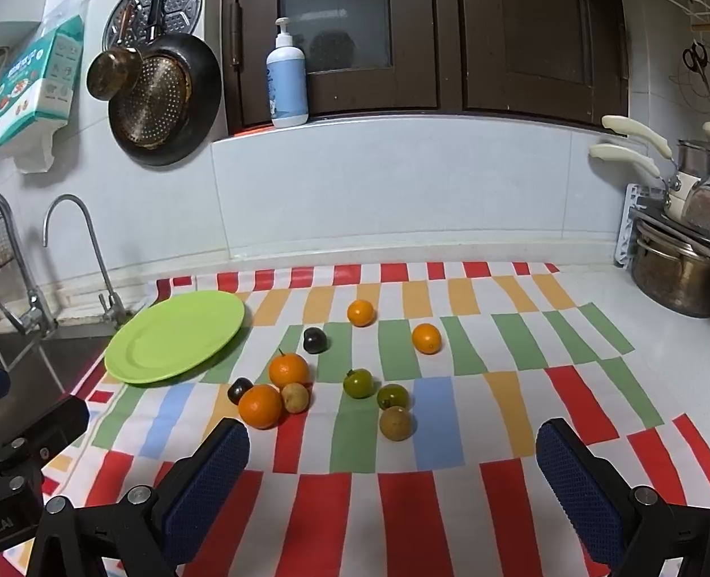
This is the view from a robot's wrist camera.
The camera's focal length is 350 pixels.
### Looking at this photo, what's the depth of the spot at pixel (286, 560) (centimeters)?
17.7cm

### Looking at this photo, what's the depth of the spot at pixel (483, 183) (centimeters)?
51.1cm

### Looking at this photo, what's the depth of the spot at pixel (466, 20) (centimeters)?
43.9cm

